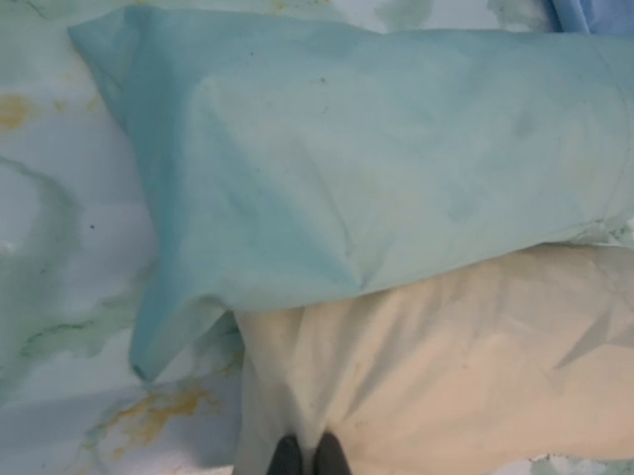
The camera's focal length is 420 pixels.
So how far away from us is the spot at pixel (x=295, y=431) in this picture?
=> It's 95 millimeters away.
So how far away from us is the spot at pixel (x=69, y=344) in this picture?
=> It's 105 millimeters away.
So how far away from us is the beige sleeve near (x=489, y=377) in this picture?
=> It's 113 millimeters away.
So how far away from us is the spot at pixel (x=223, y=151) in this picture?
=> It's 76 millimeters away.
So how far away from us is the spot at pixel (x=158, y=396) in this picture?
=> It's 116 millimeters away.
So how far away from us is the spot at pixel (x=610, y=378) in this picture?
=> It's 129 millimeters away.
